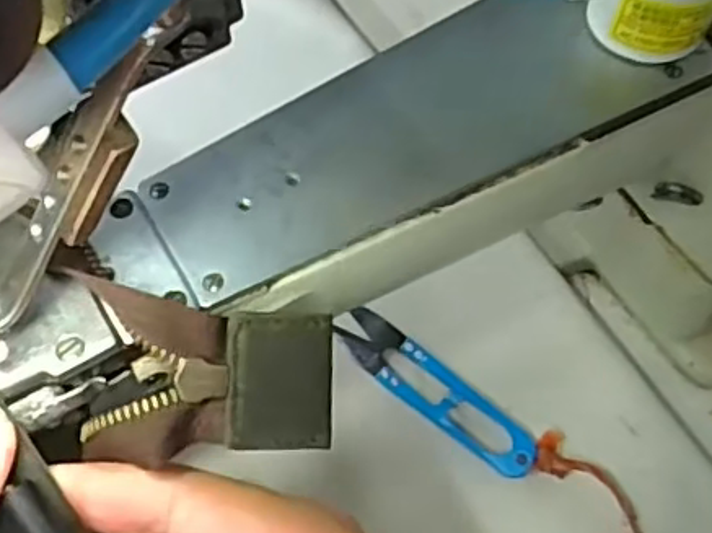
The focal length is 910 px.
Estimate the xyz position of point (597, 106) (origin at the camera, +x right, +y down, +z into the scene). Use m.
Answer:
(0.070, -0.046, 0.264)

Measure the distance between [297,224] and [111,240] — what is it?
50mm

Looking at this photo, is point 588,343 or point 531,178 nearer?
point 531,178

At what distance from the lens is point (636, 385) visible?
36.0 cm

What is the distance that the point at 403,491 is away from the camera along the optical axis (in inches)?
13.53

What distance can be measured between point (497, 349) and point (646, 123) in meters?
0.13

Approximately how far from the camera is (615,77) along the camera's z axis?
0.879 ft

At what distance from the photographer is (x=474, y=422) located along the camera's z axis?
1.160ft

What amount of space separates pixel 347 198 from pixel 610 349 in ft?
0.54

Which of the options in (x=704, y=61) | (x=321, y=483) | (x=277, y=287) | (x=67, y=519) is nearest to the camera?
(x=67, y=519)

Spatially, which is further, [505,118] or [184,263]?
[505,118]

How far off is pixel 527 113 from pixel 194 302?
0.11 metres

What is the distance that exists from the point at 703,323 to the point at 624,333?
0.128 feet

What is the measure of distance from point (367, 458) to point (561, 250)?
131mm

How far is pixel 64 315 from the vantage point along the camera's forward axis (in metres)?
0.23

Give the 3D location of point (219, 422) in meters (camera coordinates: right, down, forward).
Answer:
(-0.034, 0.039, 0.227)

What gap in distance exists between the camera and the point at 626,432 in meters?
0.35

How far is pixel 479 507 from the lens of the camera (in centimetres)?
33.8

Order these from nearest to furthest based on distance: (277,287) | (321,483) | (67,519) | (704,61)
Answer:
(67,519) → (277,287) → (704,61) → (321,483)

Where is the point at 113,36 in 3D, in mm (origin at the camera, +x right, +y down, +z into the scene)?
(-35, -33, 130)

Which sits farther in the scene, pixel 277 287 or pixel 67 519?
pixel 277 287

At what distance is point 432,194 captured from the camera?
251mm

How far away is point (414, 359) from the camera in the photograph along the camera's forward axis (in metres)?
0.37
